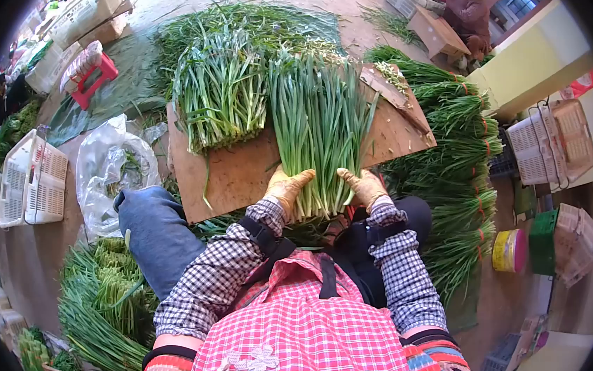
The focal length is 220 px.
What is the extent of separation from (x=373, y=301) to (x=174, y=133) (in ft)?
2.014

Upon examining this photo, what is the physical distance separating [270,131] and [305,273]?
33.1cm

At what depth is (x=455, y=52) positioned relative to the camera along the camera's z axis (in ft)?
4.238

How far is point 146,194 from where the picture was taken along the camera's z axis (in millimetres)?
363

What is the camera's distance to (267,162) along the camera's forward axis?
1.612 feet

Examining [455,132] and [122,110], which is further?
[122,110]

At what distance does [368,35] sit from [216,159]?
1543mm

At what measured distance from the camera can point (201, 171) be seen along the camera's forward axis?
462mm

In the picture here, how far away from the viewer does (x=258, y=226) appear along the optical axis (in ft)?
1.131

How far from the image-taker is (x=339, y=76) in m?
0.570

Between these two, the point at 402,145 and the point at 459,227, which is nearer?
the point at 402,145

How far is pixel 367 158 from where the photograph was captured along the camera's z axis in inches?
21.07

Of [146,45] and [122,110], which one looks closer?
[122,110]

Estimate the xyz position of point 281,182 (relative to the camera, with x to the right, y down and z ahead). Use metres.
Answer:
(-0.028, -0.005, 0.398)

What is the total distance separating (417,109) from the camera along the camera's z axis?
2.042 ft

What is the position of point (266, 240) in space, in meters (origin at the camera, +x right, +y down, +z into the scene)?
(-0.052, 0.093, 0.352)

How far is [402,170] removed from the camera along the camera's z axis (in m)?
0.936

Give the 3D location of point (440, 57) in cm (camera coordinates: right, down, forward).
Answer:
(128.0, -118.1, 135.6)

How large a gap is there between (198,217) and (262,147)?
0.722ft

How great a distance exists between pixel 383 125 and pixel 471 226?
0.699 meters

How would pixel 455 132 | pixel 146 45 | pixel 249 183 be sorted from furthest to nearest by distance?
1. pixel 146 45
2. pixel 455 132
3. pixel 249 183

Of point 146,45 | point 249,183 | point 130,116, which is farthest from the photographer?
point 146,45

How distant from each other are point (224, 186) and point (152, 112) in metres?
0.762
